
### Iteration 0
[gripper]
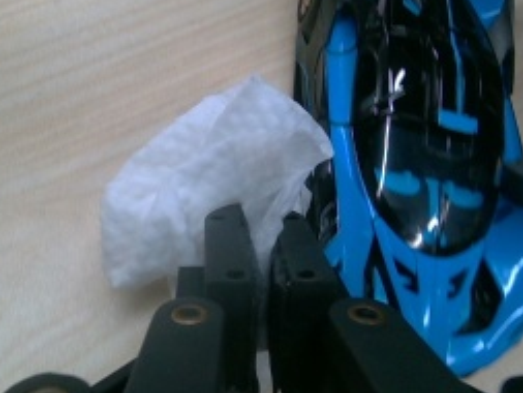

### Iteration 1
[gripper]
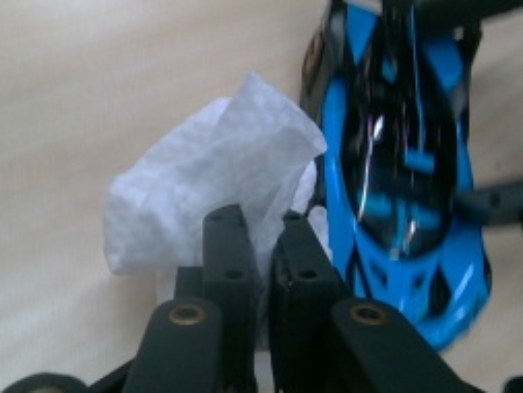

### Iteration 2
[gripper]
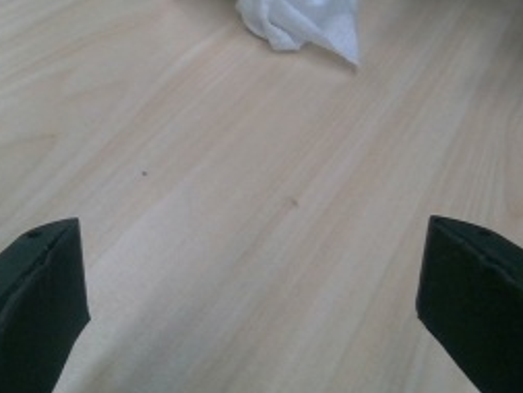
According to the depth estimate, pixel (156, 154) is 17.4 cm from the camera.
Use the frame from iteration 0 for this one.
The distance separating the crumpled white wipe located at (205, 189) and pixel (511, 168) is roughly 7.2 cm.
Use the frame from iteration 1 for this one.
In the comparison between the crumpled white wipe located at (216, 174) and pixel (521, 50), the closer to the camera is the crumpled white wipe located at (216, 174).
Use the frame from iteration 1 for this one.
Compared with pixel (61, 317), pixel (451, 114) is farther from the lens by 4.6 cm.
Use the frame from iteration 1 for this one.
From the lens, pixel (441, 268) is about 15.5 cm away.
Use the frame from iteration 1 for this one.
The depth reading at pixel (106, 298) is 14.1 cm.
